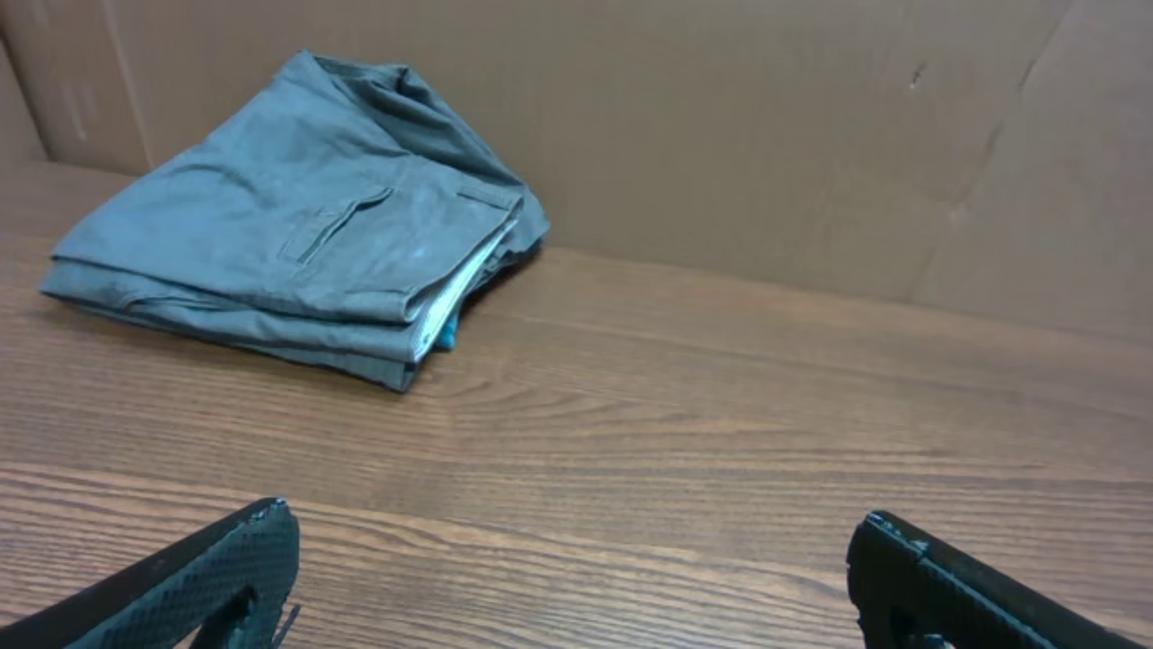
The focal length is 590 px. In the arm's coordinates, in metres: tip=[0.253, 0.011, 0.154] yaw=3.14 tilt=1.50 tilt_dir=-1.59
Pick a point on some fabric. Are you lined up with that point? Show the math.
Fabric: pixel (301, 246)
Going straight down, the gripper lands: below the image
Offset right in the image ≈ -0.173 m
Offset up in the image ≈ 0.308 m
Image right, in the arm's axes = (cos(yaw), sin(yaw)) = (cos(3.14), sin(3.14)) = (-1.000, 0.002)
Image up, in the arm's axes = (-sin(yaw), cos(yaw)) = (-0.002, -1.000)
Move = offset right × image right + offset up × image up = -0.173 × (-1.000, 0.002) + 0.308 × (-0.002, -1.000) = (0.172, -0.308) m
Goal = tip + move = (0.253, 0.011) + (0.172, -0.308) = (0.425, -0.297) m
Distance to move = √(0.172² + (-0.308)²) = 0.353 m
Lined up (within 0.02 m)? 0.353 ≥ 0.02, so no
